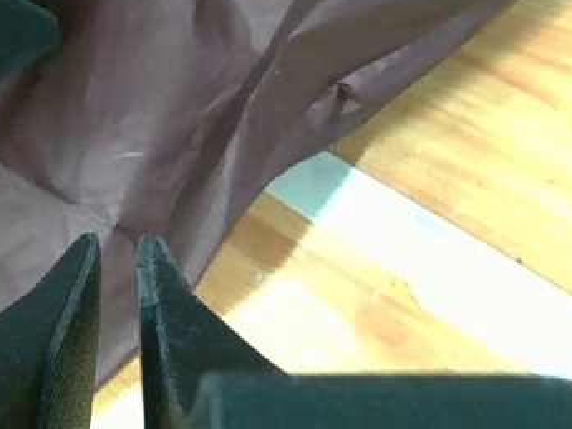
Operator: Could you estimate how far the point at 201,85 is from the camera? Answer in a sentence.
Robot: The range from the camera to the point at 201,85 is 23.9 centimeters.
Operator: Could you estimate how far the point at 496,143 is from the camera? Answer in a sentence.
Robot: The range from the camera to the point at 496,143 is 24.2 centimeters.
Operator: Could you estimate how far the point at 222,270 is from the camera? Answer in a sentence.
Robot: The range from the camera to the point at 222,270 is 26.3 centimeters.
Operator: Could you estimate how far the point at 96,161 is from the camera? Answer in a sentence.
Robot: The range from the camera to the point at 96,161 is 25.0 centimeters.
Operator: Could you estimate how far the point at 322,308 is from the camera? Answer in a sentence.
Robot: The range from the camera to the point at 322,308 is 25.4 centimeters.
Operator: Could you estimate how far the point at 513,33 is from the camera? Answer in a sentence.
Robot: The range from the camera to the point at 513,33 is 24.2 centimeters.
